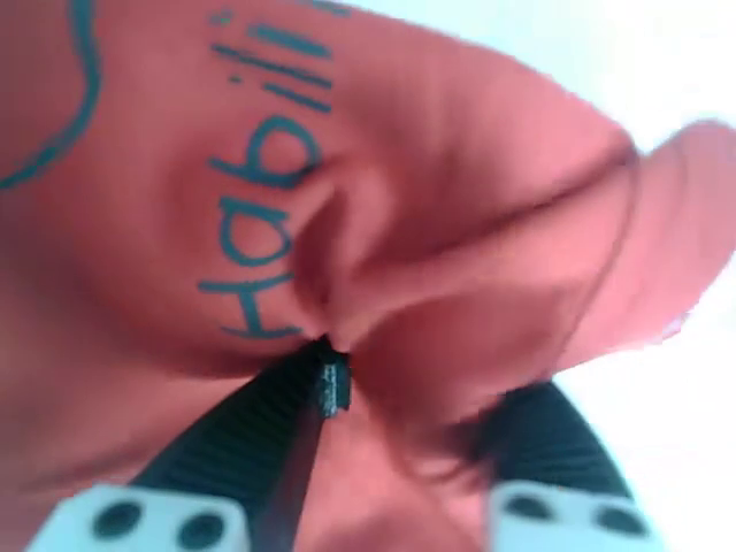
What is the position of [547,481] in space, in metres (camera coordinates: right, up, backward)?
(0.029, -0.033, -0.083)

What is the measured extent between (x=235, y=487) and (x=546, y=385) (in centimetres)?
6.5

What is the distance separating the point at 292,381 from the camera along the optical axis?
11.0 centimetres

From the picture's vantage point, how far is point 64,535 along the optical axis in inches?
2.72

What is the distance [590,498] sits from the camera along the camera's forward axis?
76mm

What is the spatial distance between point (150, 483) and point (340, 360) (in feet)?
0.16

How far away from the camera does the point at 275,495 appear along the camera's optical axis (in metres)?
0.08

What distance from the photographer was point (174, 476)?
84 mm

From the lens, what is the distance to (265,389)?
0.11 metres

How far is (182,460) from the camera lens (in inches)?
3.44

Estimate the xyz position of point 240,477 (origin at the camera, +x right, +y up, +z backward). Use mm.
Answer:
(-19, -33, -84)

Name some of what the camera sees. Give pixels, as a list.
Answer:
- red shirt (380, 194)

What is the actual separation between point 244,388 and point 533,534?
0.06m

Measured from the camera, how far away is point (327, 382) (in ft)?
0.39
